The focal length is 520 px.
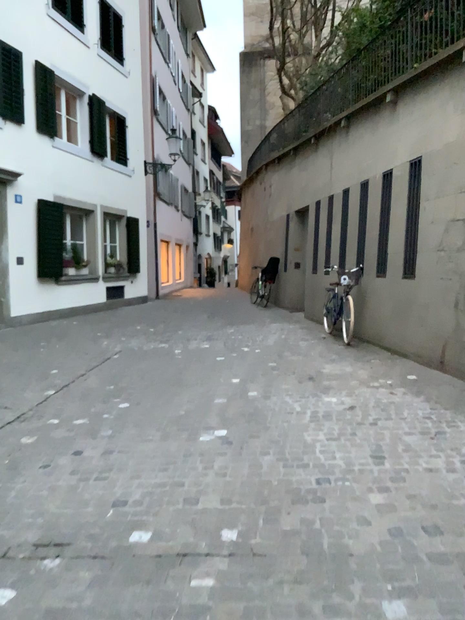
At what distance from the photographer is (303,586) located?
2105mm

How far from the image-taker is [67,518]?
2771 millimetres

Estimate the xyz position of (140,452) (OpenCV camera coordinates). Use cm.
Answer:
(-64, 106, 368)

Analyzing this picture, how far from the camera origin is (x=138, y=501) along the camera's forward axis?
293 centimetres

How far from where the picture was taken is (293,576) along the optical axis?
85.5 inches

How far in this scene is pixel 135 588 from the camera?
2.12m

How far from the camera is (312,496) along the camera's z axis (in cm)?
289

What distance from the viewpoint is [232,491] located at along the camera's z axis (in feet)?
9.83

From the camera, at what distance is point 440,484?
299 cm

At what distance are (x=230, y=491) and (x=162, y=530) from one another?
1.74ft

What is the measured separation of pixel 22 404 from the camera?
16.3ft

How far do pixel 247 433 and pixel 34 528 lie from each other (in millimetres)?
1757

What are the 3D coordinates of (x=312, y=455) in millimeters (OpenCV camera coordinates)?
(543, 1021, 3498)

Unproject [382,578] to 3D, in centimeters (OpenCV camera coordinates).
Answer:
(62, 113, 214)

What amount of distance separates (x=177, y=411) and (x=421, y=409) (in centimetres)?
212
